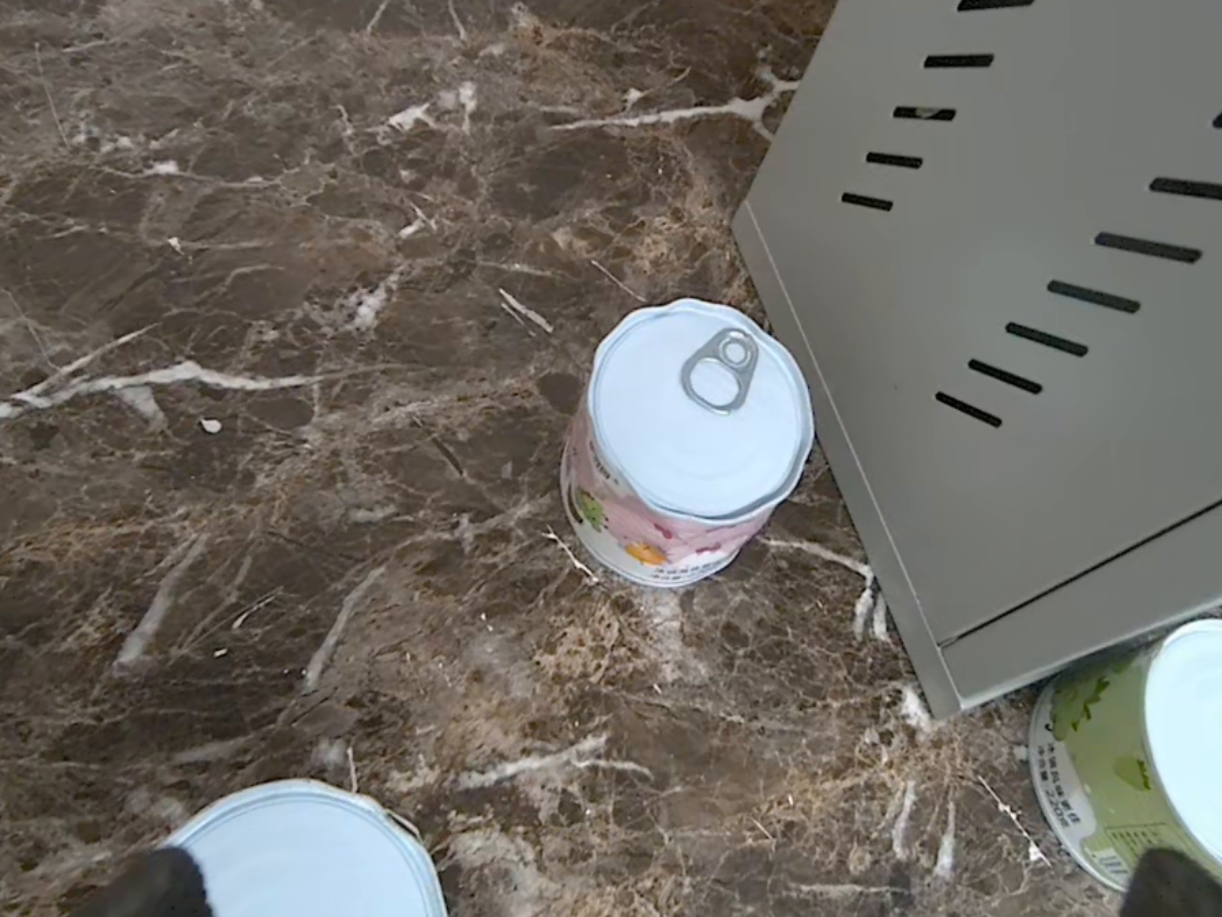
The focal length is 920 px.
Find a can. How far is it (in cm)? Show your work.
Position in the image: (687, 439)
Endpoints: (637, 582), (735, 309)
Span in the image = sqrt((735 - 637)^2 + (582 - 309)^2) = 290 px
Actual span: about 9.3 cm
Distance from the camera = focal length * actual span / span in the image = 920 * 9.3 / 290 = 29.5 cm
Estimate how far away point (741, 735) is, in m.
0.310
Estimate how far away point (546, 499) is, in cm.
33.1
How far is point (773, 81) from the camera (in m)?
0.458
